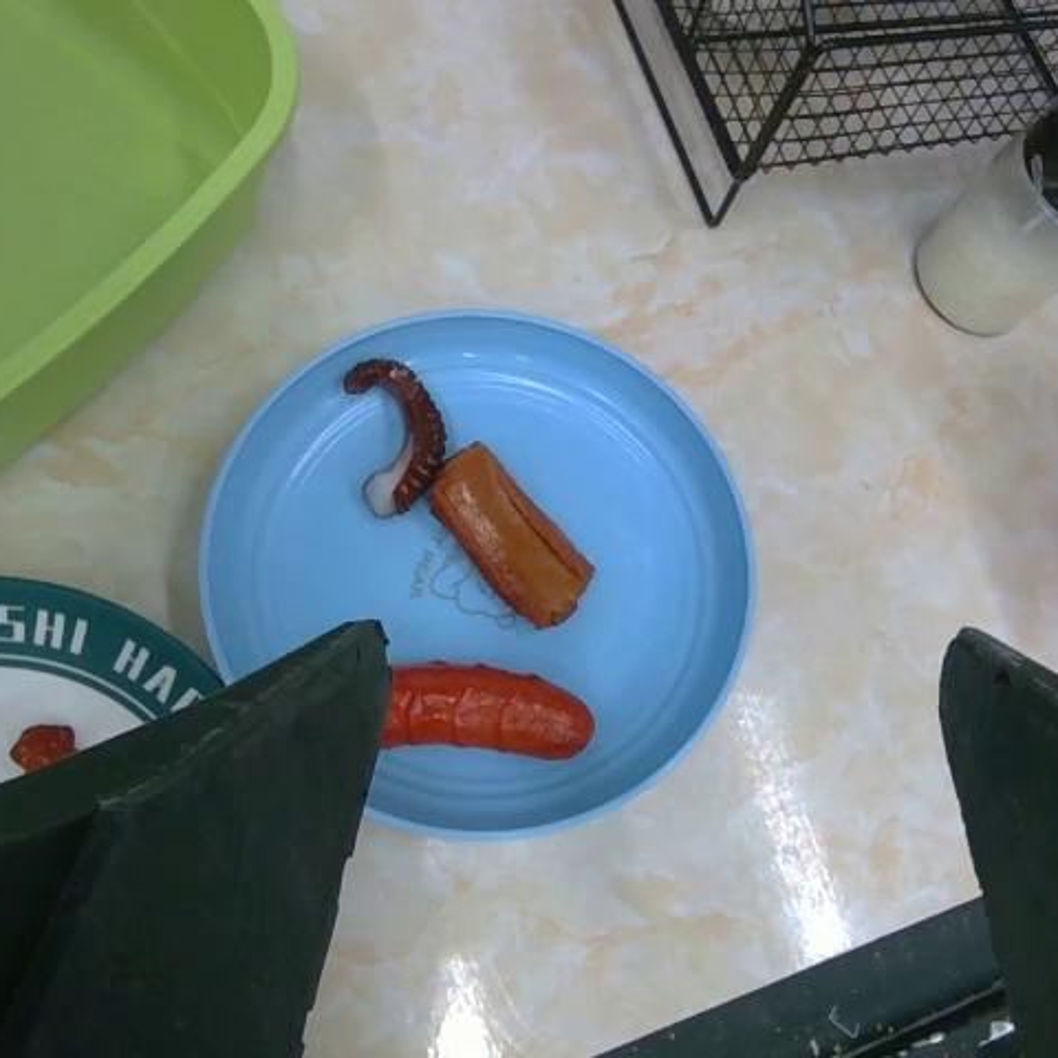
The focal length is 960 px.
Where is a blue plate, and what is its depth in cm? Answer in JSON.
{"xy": [657, 497], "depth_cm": 39.1}
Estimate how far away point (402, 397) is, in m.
0.362
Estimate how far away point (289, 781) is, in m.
0.110
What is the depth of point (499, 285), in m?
0.411
